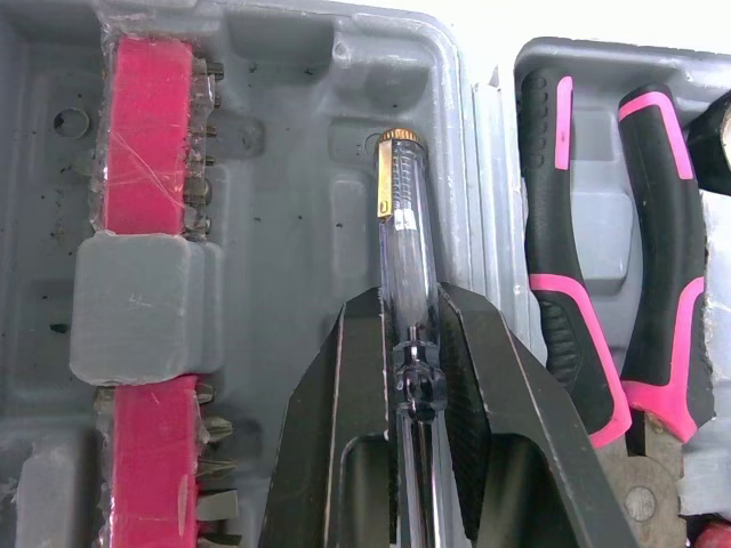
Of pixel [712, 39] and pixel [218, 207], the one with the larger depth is pixel [712, 39].
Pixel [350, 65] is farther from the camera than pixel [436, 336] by 2.1 centimetres.
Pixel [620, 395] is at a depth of 10.6 centimetres.
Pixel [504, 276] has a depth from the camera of 10.7 centimetres.
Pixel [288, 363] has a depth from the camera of 10.5 centimetres.
